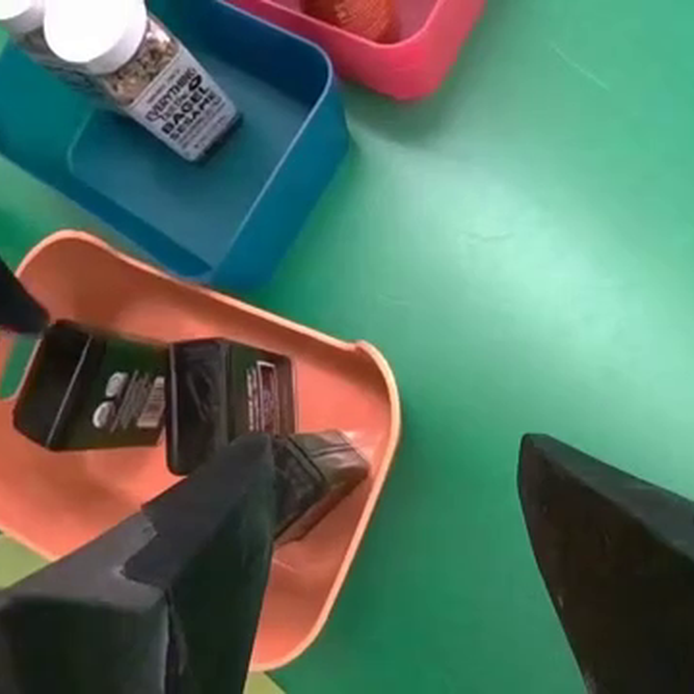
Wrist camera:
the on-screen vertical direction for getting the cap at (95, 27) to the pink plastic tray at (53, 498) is down
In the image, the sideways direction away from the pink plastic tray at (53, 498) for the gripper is right.
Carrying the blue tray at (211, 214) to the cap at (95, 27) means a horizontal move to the left in the frame.
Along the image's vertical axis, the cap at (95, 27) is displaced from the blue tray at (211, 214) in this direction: up.
